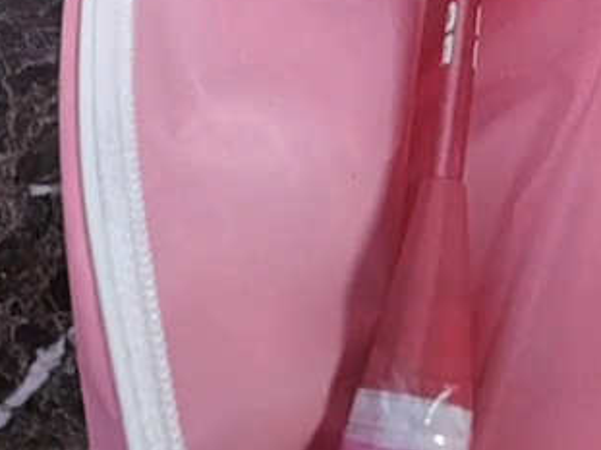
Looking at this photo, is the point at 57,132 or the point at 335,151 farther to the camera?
the point at 57,132

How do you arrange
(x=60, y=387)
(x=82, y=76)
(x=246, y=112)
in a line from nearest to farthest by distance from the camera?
(x=82, y=76) < (x=246, y=112) < (x=60, y=387)

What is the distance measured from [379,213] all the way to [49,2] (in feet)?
0.520

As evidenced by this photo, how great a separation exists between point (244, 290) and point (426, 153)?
45mm

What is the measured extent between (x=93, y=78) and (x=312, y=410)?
6.8cm

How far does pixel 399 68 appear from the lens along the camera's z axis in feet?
0.450

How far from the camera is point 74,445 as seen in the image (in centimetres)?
19.1

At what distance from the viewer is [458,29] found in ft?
0.450

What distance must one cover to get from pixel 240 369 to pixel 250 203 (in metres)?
0.029

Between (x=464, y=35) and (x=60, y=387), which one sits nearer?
(x=464, y=35)

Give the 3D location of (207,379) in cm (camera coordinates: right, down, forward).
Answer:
(-1.6, 2.6, 10.9)

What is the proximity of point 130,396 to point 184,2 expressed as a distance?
0.233ft

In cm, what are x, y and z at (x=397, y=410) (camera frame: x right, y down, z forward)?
(1.6, 3.0, 10.6)

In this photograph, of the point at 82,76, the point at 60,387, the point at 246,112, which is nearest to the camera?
the point at 82,76

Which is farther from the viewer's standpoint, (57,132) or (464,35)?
(57,132)

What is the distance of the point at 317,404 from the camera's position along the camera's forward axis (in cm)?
11.7

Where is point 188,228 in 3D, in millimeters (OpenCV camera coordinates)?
(-19, 1, 112)

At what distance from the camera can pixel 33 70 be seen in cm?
21.2

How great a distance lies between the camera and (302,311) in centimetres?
11.9

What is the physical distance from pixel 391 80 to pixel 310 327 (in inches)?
2.14

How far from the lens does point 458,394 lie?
0.107m

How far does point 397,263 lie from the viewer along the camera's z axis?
0.127 meters

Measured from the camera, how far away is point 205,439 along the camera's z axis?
0.351ft
